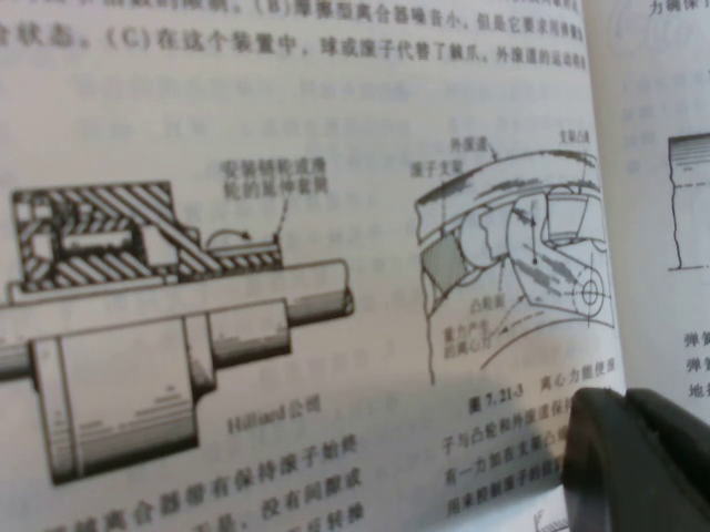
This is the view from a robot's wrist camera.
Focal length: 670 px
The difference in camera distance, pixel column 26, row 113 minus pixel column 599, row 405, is -0.02 m.
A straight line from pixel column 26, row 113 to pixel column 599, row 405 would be 0.09 m long.
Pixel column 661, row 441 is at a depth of 0.09 m.
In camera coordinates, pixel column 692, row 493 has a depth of 0.08 m.
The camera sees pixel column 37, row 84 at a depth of 0.08 m.
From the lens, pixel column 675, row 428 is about 0.10 m away.
